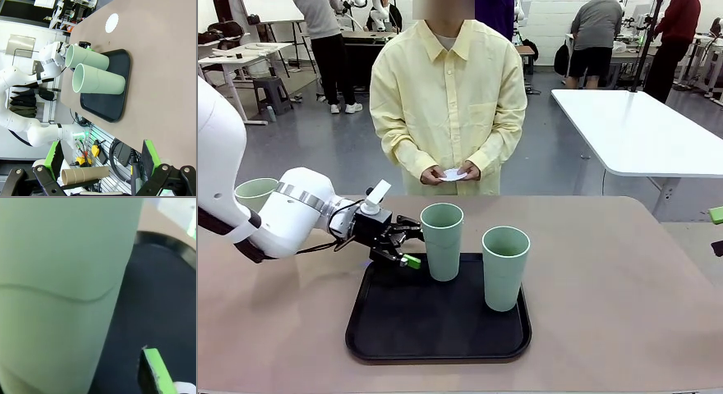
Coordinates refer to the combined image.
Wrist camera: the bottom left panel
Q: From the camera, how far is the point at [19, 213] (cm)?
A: 8.2
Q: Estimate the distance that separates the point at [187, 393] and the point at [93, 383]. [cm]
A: 11.0
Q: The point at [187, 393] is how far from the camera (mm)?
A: 109
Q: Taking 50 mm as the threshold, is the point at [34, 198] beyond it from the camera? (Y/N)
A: Y
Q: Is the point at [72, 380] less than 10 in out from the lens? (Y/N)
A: Y
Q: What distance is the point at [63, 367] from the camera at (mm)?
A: 146
